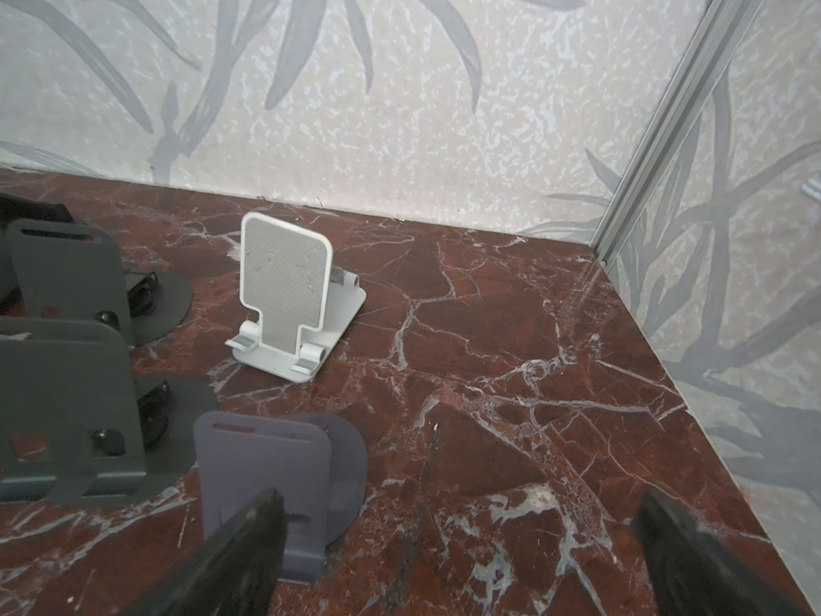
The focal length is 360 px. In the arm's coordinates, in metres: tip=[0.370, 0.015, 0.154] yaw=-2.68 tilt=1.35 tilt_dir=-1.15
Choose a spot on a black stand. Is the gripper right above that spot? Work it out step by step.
Black stand: at (89, 433)
Spot straight below the gripper: below the image
Gap right in the image ~ -0.165 m
Gap up in the image ~ 0.057 m
Image right, in the arm's axes = (cos(yaw), sin(yaw)) = (cos(-2.68), sin(-2.68)) = (-0.895, -0.445)
Image up, in the arm's axes = (-sin(yaw), cos(yaw)) = (0.445, -0.895)
Move = gap right * image right + gap up * image up = -0.165 * (-0.895, -0.445) + 0.057 * (0.445, -0.895) = (0.173, 0.022) m
New position = tip + move = (0.370, 0.015) + (0.173, 0.022) = (0.543, 0.037) m
Length of the move = sqrt(0.173**2 + 0.022**2) = 0.174 m
Lined up (within 0.02 m)? 0.174 >= 0.02, so no
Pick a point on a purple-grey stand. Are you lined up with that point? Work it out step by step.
Purple-grey stand: at (303, 455)
Spot straight below the gripper: below the image
Gap right in the image ~ -0.056 m
Gap up in the image ~ 0.044 m
Image right, in the arm's axes = (cos(yaw), sin(yaw)) = (cos(-2.68), sin(-2.68)) = (-0.895, -0.445)
Image up, in the arm's axes = (-sin(yaw), cos(yaw)) = (0.445, -0.895)
Move = gap right * image right + gap up * image up = -0.056 * (-0.895, -0.445) + 0.044 * (0.445, -0.895) = (0.070, -0.014) m
New position = tip + move = (0.370, 0.015) + (0.070, -0.014) = (0.440, 0.001) m
Length of the move = sqrt(0.070**2 + (-0.014)**2) = 0.071 m
Lined up (within 0.02 m)? 0.071 >= 0.02, so no
